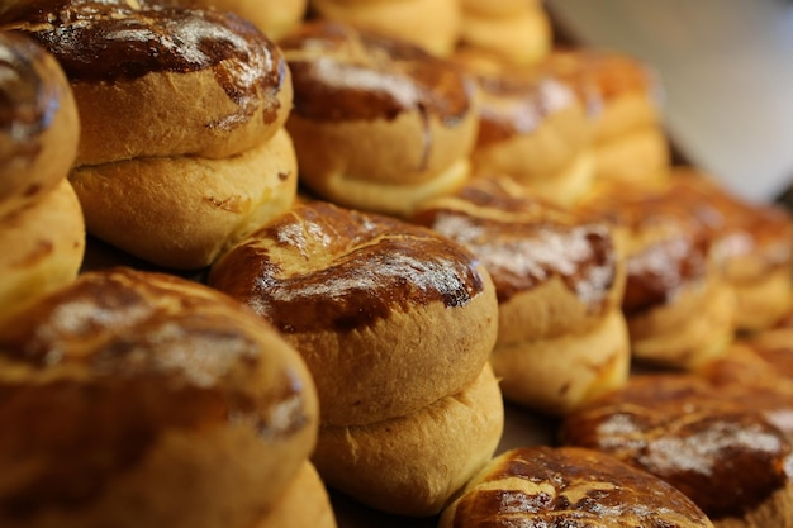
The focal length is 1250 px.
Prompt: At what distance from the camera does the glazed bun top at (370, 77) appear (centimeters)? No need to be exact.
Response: Close to 51cm.

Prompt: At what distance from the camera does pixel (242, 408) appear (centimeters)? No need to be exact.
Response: Close to 33cm.

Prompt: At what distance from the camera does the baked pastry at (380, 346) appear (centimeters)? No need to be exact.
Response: Close to 40cm.

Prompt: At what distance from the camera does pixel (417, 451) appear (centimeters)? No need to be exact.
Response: Close to 42cm.

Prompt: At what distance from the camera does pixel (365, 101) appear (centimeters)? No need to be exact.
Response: Close to 51cm.

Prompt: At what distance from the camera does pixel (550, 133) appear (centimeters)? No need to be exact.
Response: Close to 63cm.

